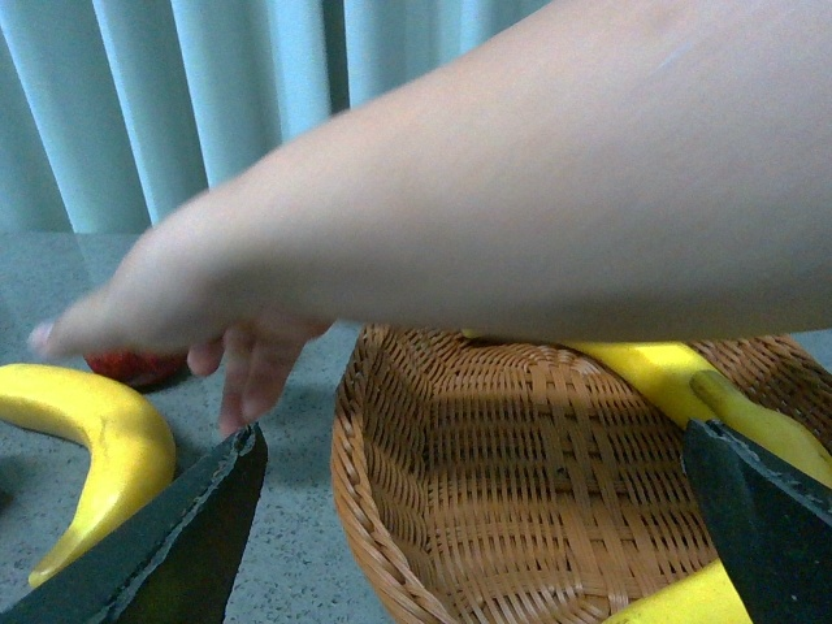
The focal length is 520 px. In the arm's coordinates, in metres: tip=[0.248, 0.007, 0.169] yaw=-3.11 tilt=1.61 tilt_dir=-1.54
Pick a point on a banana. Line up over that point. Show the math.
Banana: at (104, 442)
Going straight down, the gripper lands: below the picture
Gap right in the picture: about -0.177 m
Gap up in the picture: about 0.132 m
Picture right, in the arm's axes = (cos(yaw), sin(yaw)) = (cos(-3.11), sin(-3.11)) = (-1.000, -0.032)
Picture up, in the arm's axes = (-sin(yaw), cos(yaw)) = (0.032, -1.000)
Move = gap right * picture right + gap up * picture up = -0.177 * (-1.000, -0.032) + 0.132 * (0.032, -1.000) = (0.181, -0.126) m
Target = tip + move = (0.248, 0.007) + (0.181, -0.126) = (0.429, -0.119) m
Distance to move = sqrt(0.181^2 + (-0.126)^2) = 0.221 m
Lined up before moving (within 0.02 m)? 0.221 >= 0.02, so no
